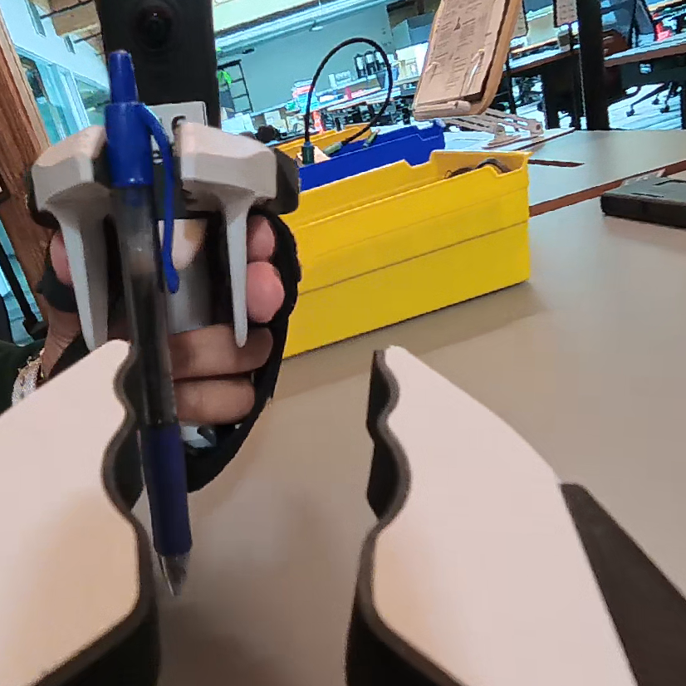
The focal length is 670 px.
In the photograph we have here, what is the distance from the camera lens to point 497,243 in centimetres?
56.2

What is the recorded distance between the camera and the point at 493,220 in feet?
1.811

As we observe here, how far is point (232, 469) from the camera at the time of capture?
15.70 inches

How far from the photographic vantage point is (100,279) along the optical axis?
0.192 meters

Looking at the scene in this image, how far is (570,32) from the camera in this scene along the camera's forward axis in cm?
416.1

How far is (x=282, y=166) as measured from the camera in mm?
214

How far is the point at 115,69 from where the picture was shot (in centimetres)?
14.9
